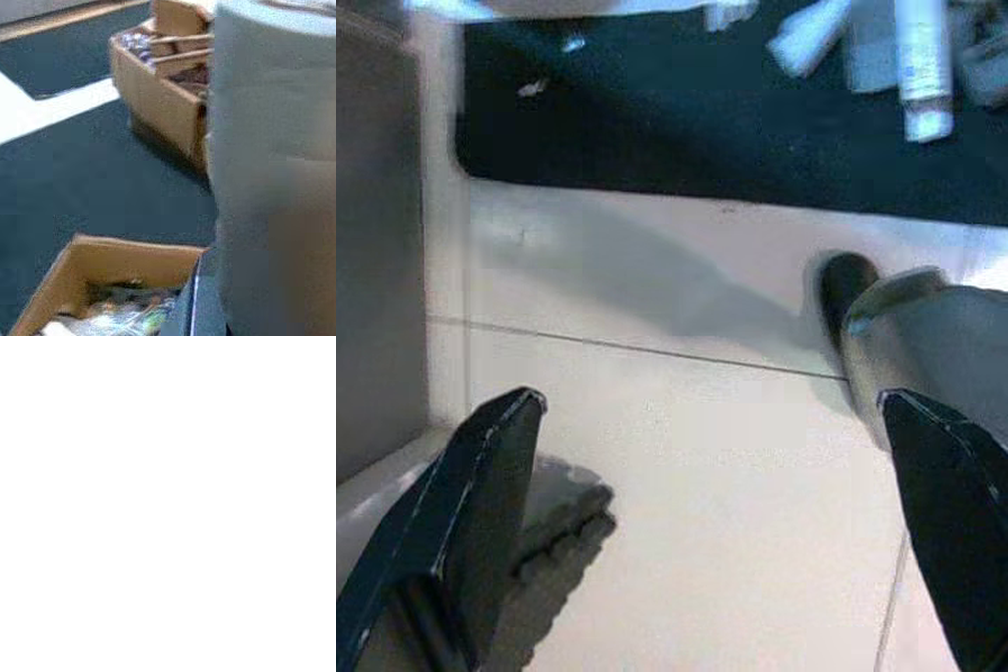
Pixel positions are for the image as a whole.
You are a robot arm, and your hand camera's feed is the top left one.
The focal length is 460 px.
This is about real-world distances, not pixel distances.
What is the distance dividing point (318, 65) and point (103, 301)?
1.014m

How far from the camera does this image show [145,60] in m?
1.425

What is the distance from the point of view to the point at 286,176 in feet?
0.204

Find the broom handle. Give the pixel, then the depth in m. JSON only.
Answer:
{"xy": [317, 186], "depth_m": 0.061}

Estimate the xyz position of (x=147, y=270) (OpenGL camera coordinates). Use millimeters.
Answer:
(-42, -219, -984)

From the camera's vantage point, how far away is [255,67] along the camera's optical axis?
60 millimetres

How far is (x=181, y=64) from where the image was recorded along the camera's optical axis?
128.9 cm

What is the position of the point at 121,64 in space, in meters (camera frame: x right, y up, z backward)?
(-0.142, 0.326, -1.508)

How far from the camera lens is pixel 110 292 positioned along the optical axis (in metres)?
1.014

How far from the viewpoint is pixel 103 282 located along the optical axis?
103.6 cm

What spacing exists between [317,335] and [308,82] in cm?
3.6

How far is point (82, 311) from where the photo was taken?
1.018m

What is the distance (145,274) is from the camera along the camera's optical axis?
99.2cm
